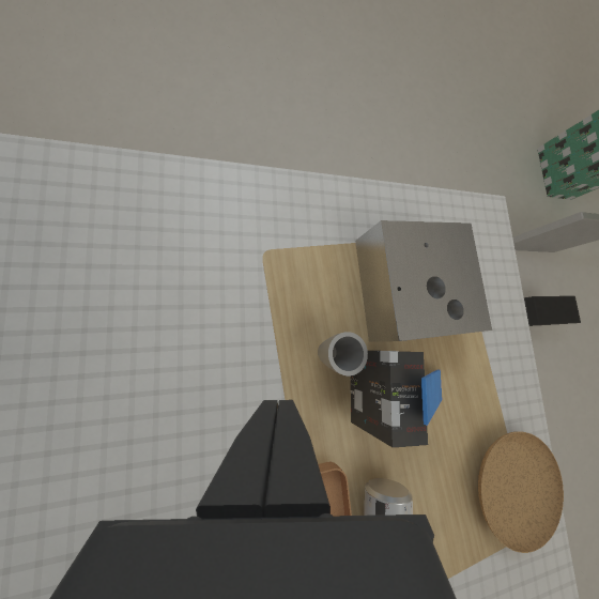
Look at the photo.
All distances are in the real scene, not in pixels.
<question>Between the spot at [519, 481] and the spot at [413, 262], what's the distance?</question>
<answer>368mm</answer>
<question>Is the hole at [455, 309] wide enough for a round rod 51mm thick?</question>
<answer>No</answer>
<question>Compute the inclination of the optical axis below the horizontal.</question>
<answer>72 degrees</answer>
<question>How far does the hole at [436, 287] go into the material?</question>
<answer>19mm</answer>
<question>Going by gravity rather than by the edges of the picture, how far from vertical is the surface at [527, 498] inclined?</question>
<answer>90 degrees</answer>
